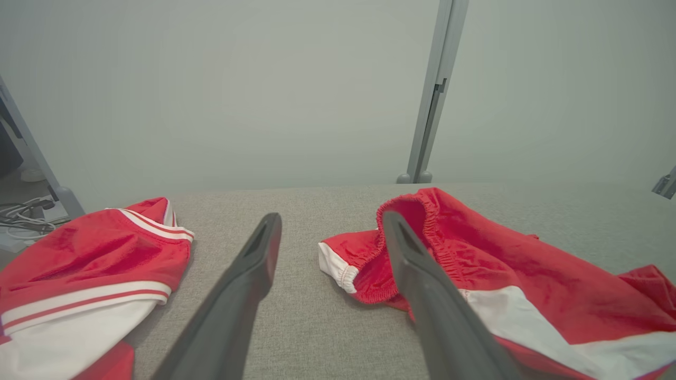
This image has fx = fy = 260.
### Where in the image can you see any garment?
(502, 274)

